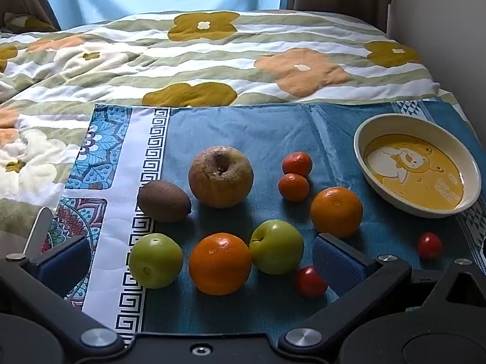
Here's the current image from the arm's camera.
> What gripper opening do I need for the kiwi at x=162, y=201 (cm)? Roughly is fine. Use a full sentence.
A grasp on the kiwi at x=162, y=201 requires a jaw opening of about 6 centimetres.
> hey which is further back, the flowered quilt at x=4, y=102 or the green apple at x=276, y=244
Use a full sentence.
Between the flowered quilt at x=4, y=102 and the green apple at x=276, y=244, the more distant from the lens is the flowered quilt.
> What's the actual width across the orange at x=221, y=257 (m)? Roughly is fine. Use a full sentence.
A grasp on the orange at x=221, y=257 requires a jaw opening of about 0.06 metres.
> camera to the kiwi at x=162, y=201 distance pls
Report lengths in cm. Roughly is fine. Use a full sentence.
Looking through the camera, the kiwi at x=162, y=201 is about 38 centimetres away.
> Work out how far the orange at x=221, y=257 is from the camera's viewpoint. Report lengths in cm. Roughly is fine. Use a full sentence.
The orange at x=221, y=257 appears at a camera distance of 31 centimetres.
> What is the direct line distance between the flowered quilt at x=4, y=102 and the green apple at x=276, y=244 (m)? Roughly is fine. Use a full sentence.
The segment joining the flowered quilt at x=4, y=102 and the green apple at x=276, y=244 has a length of 1.03 metres.
